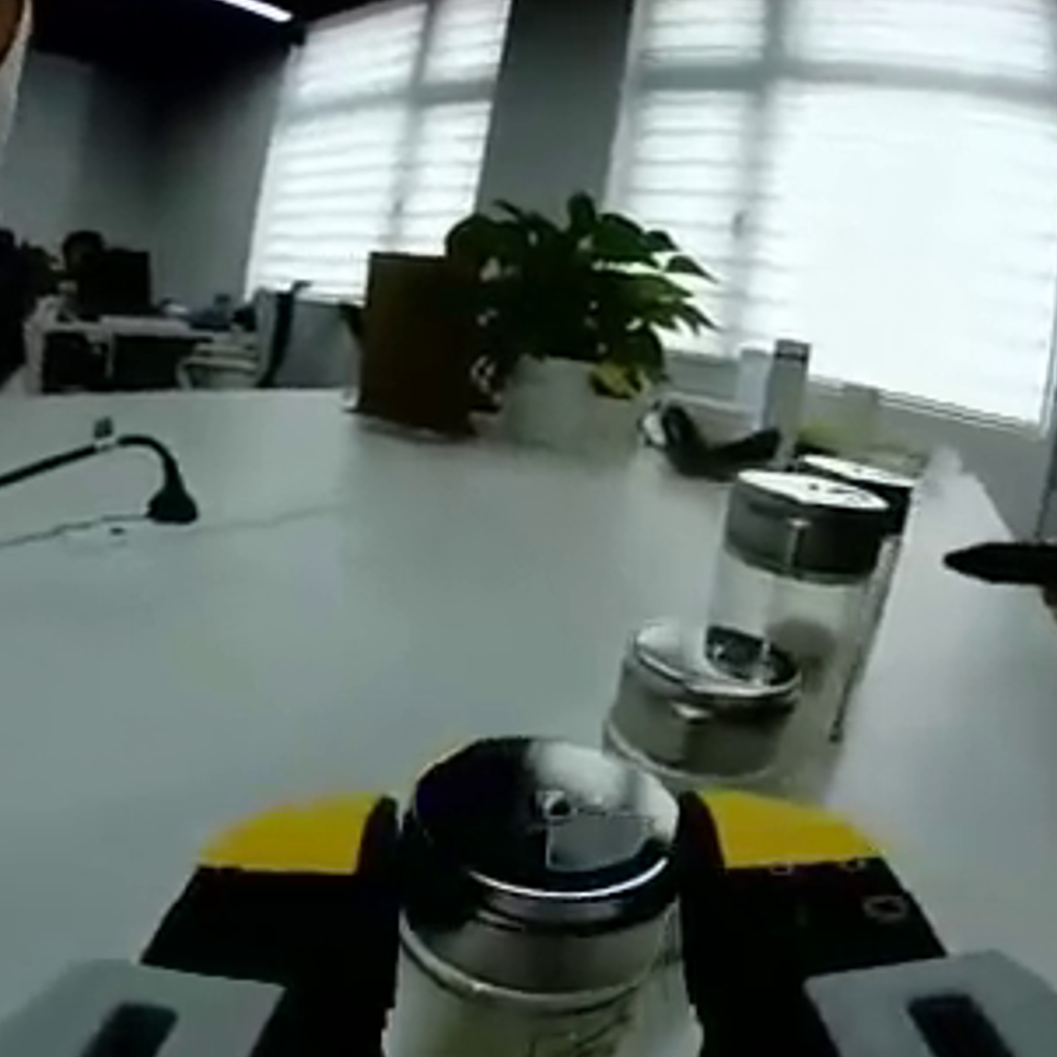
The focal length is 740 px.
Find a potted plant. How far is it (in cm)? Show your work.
Location: (579, 292)
Opposite edges: (477, 336), (696, 309)
Apparent size = sqrt((696 - 477)**2 + (336 - 309)**2) = 221 px
True size ~ 31.3 cm
Distance = focal length * true size / apparent size = 740 * 31.3 / 221 = 104.8 cm
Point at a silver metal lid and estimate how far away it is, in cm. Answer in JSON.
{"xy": [806, 526], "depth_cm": 22.2}
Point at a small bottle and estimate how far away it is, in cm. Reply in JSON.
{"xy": [533, 841], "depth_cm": 10.7}
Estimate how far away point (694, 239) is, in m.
2.656
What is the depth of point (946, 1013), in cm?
4.5
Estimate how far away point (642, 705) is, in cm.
16.7
